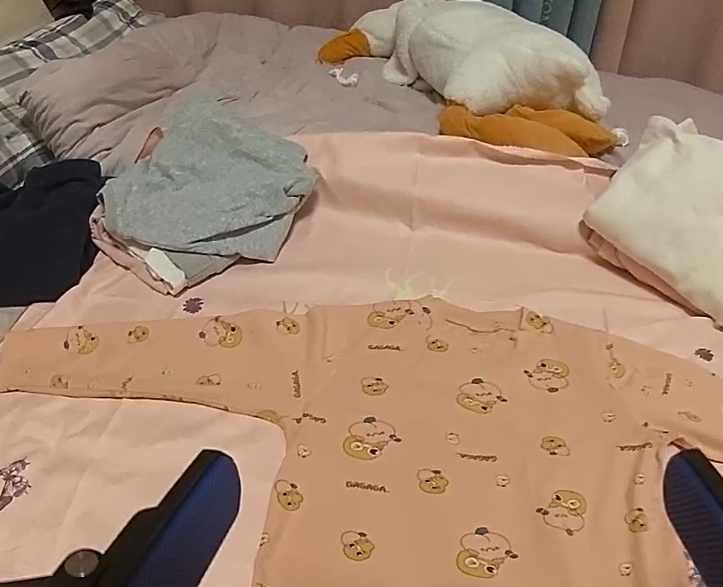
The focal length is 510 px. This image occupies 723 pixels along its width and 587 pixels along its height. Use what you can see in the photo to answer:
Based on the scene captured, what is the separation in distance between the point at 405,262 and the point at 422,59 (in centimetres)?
49.3

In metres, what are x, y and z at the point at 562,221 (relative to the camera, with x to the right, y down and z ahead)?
(0.263, -0.098, 0.630)

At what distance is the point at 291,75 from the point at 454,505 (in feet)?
2.94

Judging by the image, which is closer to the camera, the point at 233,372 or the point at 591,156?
the point at 233,372

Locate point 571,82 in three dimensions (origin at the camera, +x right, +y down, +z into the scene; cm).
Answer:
(32.8, -35.0, 72.7)

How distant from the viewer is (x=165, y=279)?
0.56 m

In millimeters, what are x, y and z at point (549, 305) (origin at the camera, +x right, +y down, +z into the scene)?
(218, 13, 562)

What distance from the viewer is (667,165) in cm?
56.0

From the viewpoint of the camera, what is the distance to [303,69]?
101.5cm

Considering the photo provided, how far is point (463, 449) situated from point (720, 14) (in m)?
1.36

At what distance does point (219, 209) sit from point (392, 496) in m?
0.41

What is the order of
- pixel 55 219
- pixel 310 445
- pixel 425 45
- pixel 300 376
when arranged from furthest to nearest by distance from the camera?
pixel 425 45, pixel 55 219, pixel 300 376, pixel 310 445

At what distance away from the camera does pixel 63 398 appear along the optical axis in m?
0.45

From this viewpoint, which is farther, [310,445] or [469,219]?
[469,219]

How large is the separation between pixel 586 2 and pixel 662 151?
2.506ft

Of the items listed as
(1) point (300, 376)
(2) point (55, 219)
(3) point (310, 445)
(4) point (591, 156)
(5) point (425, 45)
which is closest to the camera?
(3) point (310, 445)

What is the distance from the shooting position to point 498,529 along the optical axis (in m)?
0.35

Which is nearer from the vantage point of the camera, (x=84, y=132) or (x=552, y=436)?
(x=552, y=436)

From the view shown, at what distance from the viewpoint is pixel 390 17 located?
1.05m

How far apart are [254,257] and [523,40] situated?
56.2 cm

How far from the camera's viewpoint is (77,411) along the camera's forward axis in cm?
43.8

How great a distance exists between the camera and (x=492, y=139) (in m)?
0.69

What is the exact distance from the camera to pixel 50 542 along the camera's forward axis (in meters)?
0.33
